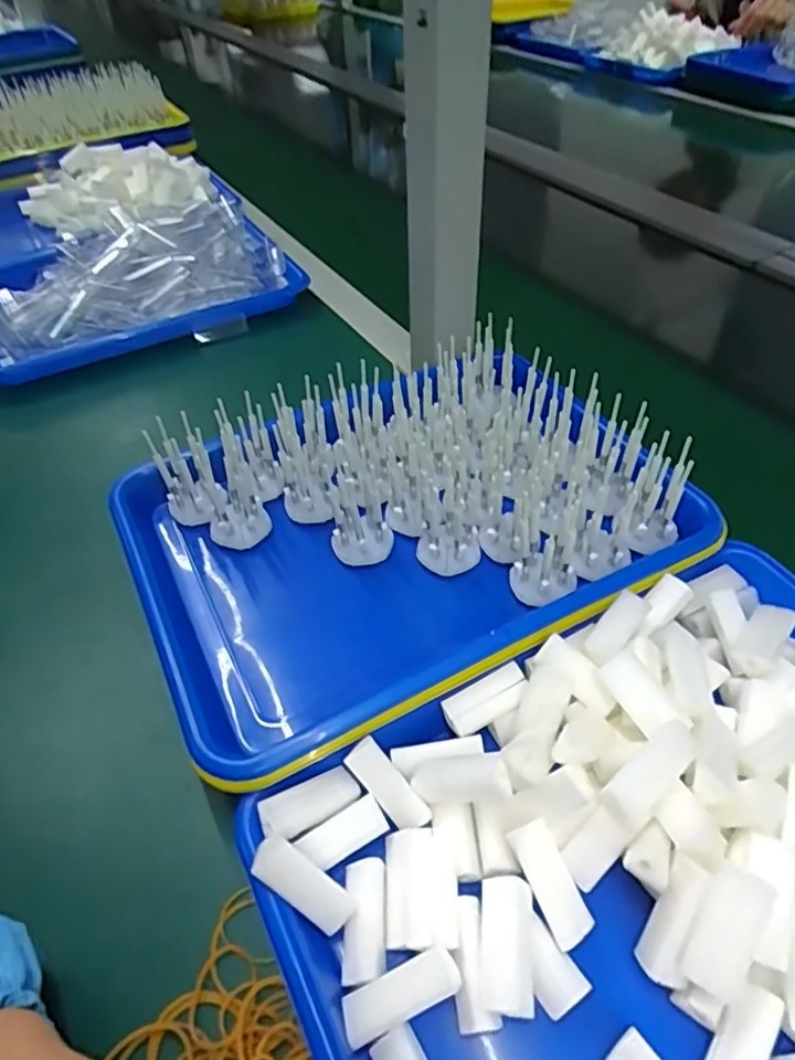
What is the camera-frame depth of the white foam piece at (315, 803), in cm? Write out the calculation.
Edges: (261, 828), (358, 784)
Physical size across the view ≈ 4.9 cm
Size in the image = √((358 − 261)² + (828 − 784)²) = 107 px
Focal length ≈ 640 px
Depth = focal length × physical size ÷ size in the image = 640 × 4.9 ÷ 107 = 29.3 cm
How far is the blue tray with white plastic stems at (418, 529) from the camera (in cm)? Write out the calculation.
Edges: (174, 699), (689, 440)
Physical size across the view ≈ 36.1 cm
Size in the image = √((689 − 174)² + (699 − 440)²) = 576 px
Depth = focal length × physical size ÷ size in the image = 640 × 36.1 ÷ 576 = 40.1 cm
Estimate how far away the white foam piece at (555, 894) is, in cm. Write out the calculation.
Edges: (523, 825), (579, 942)
Physical size across the view ≈ 5.6 cm
Size in the image = √((579 − 523)² + (942 − 825)²) = 130 px
Depth = focal length × physical size ÷ size in the image = 640 × 5.6 ÷ 130 = 27.6 cm
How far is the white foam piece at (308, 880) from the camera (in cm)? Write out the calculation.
Edges: (258, 847), (346, 922)
Physical size across the view ≈ 5.0 cm
Size in the image = √((346 − 258)² + (922 − 847)²) = 116 px
Depth = focal length × physical size ÷ size in the image = 640 × 5.0 ÷ 116 = 27.6 cm
